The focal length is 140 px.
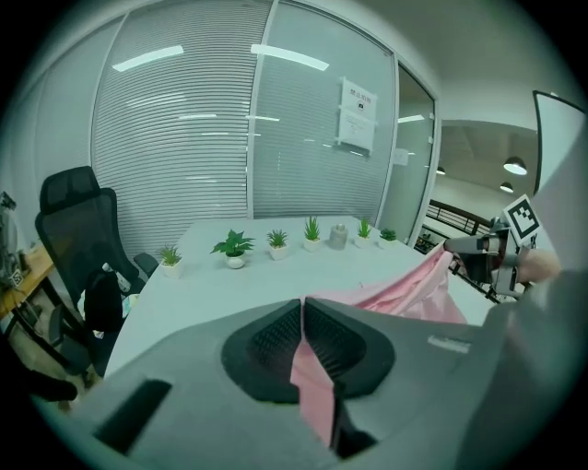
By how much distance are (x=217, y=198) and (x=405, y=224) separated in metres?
2.091

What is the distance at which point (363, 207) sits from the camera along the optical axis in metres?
1.070

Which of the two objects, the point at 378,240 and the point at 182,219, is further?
the point at 182,219

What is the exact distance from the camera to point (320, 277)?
14.55 inches

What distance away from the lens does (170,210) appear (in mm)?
641

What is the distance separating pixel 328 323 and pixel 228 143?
837 mm

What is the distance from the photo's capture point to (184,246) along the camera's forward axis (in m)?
0.452

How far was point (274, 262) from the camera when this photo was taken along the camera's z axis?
42.2 cm

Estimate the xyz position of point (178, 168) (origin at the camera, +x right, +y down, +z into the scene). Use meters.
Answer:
(-0.614, -0.349, 0.571)

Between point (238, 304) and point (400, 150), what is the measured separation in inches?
78.78

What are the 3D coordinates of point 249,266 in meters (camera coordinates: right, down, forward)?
(-0.130, 0.093, 0.391)

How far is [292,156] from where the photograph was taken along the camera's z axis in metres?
0.745

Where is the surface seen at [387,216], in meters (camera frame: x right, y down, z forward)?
(1.125, -0.225, 1.472)

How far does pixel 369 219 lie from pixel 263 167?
0.981 meters

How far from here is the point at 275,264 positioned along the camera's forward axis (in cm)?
41.0

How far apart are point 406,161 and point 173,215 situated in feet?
7.390

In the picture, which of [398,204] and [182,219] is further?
[398,204]

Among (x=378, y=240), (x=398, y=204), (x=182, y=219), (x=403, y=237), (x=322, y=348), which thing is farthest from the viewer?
(x=403, y=237)

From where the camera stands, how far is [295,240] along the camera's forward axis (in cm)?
56.4

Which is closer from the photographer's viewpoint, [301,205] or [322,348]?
[322,348]

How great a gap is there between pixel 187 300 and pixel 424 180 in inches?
92.71

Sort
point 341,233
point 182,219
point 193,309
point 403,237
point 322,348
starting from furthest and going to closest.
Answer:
point 403,237 > point 182,219 > point 341,233 > point 193,309 > point 322,348

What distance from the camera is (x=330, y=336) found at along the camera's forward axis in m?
0.077
